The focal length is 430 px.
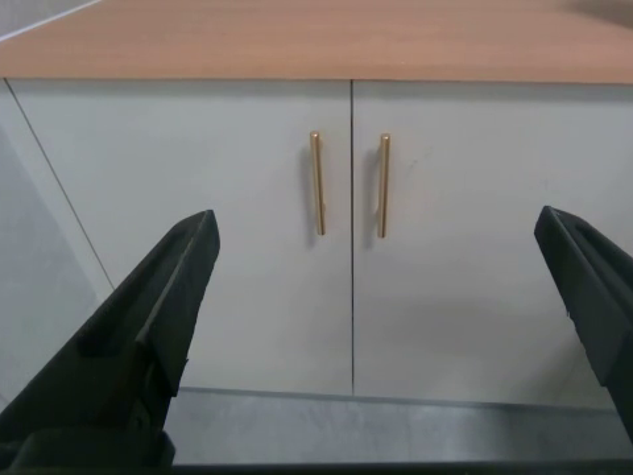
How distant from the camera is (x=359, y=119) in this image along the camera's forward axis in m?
0.504

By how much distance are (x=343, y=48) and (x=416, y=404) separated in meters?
0.815

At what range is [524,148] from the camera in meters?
0.502

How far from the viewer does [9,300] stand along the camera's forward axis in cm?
58.3

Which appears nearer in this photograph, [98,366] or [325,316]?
[98,366]

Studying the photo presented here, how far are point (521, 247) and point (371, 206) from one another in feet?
0.747

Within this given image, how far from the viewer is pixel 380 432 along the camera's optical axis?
38.01 inches

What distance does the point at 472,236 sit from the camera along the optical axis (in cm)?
59.8

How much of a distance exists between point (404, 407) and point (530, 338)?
38.6 centimetres

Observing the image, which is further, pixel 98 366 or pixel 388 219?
pixel 388 219

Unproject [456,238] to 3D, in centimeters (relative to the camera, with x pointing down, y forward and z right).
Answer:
(0.1, 60.3, 20.0)

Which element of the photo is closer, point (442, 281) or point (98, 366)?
point (98, 366)

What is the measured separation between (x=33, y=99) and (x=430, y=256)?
544mm

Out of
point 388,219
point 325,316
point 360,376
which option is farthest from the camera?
point 360,376

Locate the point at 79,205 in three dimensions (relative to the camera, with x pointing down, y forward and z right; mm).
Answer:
(-45, 625, -329)

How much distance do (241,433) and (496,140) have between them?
2.740 feet

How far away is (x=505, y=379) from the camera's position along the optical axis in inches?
32.28

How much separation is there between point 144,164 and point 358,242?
30.4cm

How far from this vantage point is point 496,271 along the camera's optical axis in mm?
636

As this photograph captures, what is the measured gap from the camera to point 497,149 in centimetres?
50.8

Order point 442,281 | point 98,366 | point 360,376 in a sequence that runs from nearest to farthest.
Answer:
point 98,366 → point 442,281 → point 360,376

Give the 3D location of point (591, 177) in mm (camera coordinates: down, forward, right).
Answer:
(-75, 516, 344)

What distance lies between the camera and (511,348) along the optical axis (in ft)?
2.478
